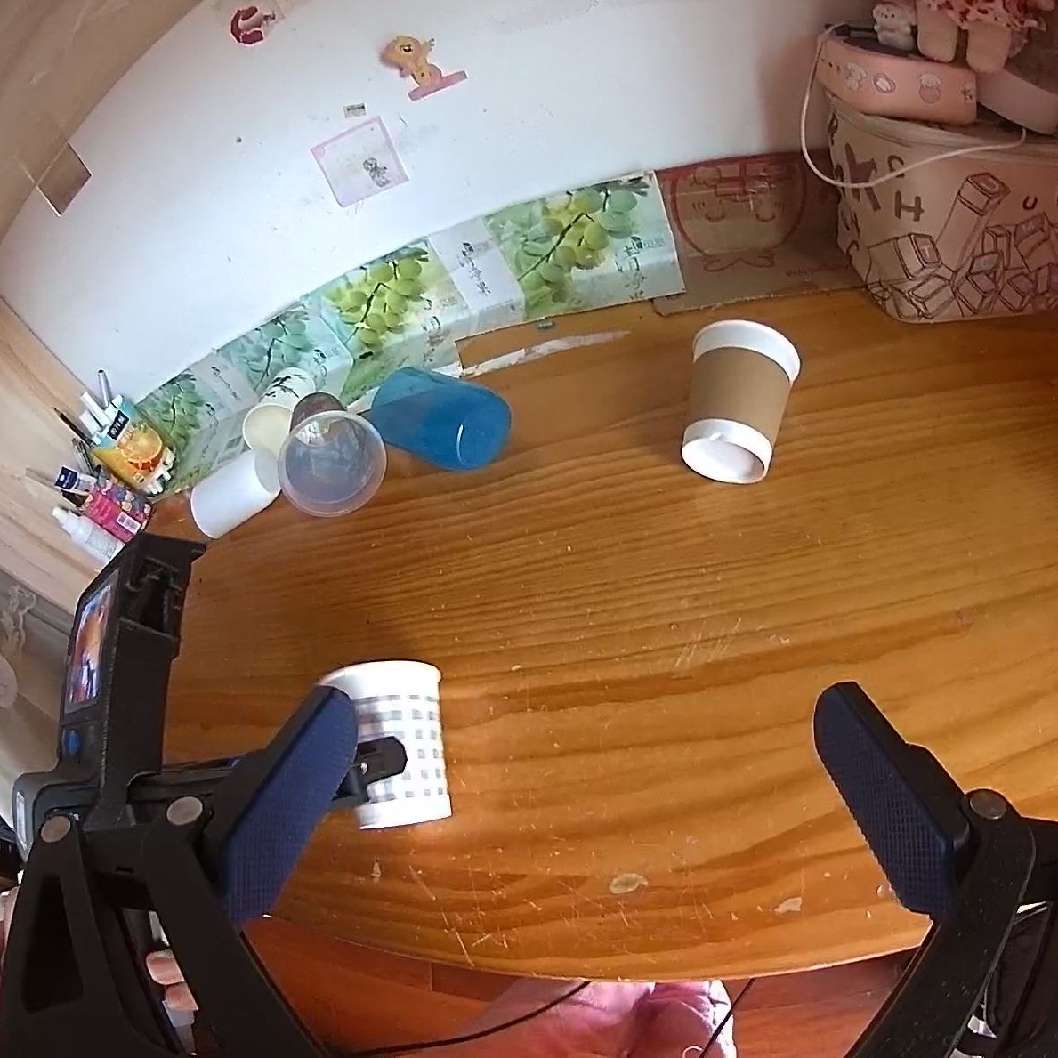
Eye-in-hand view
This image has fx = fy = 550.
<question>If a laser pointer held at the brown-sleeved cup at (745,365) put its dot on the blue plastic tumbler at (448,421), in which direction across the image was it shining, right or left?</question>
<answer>left</answer>
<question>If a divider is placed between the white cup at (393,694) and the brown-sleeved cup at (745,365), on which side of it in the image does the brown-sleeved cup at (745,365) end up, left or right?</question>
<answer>right</answer>
